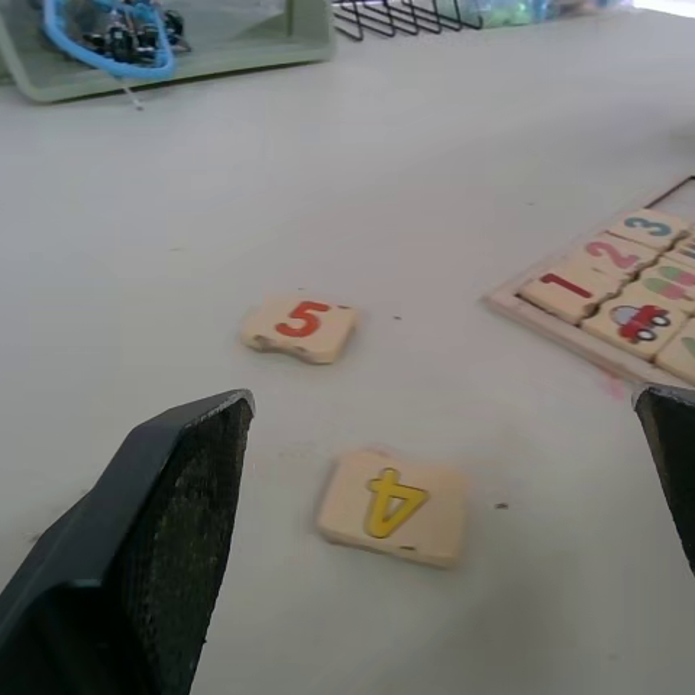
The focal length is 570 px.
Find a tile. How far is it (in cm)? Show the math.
Pixel: (390, 506)
Endpoints: (328, 490), (465, 522)
Size in pixels = √((465 - 328)² + (522 - 490)²) = 141 px
Real size ≈ 3.5 cm
Depth = focal length · real size / size in pixels = 570 · 3.5 / 141 = 14.1 cm
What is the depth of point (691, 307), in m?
0.22
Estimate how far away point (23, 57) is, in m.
0.38
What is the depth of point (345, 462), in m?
0.15
